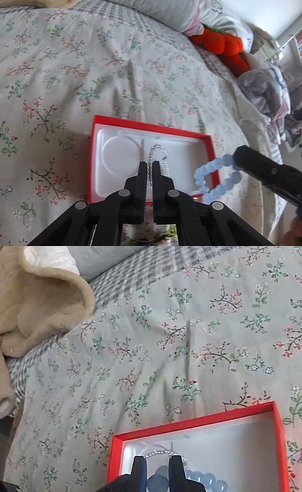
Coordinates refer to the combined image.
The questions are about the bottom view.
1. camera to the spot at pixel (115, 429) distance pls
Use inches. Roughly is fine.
~13 in
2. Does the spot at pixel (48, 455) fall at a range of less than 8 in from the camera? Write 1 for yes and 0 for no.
0
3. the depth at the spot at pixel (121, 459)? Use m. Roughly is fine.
~0.25 m
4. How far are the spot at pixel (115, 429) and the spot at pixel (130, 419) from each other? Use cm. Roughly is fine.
~3 cm
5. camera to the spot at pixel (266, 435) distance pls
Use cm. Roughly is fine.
~17 cm
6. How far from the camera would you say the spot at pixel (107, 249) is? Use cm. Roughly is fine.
~66 cm
